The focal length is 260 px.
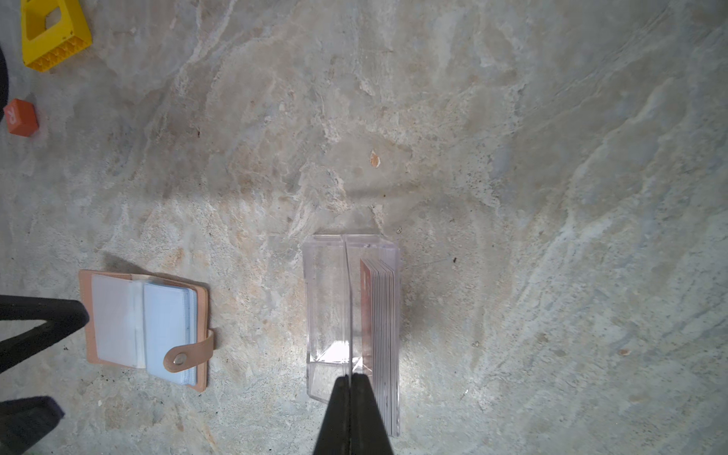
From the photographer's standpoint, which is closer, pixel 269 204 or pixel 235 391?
pixel 269 204

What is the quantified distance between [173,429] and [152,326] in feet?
0.393

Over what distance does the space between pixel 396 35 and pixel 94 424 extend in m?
0.549

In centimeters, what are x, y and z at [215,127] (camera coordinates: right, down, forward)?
(-12.8, -10.5, 24.2)

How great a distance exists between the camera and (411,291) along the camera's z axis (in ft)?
0.652

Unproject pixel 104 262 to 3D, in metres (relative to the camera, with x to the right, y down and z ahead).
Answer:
(-0.296, 0.018, 0.306)

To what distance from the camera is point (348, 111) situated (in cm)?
20.2

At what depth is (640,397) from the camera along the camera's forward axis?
6.33 inches

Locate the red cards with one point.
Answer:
(380, 334)

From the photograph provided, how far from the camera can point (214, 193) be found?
0.249 m

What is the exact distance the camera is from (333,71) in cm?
20.3

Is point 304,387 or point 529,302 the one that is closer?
point 529,302

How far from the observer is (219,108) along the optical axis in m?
0.239

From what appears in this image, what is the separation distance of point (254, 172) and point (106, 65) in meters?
0.220

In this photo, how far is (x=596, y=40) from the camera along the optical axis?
0.153 metres

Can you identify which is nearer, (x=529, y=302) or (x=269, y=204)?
(x=529, y=302)

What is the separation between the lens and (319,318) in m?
0.218

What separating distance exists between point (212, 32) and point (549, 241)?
32.1 centimetres
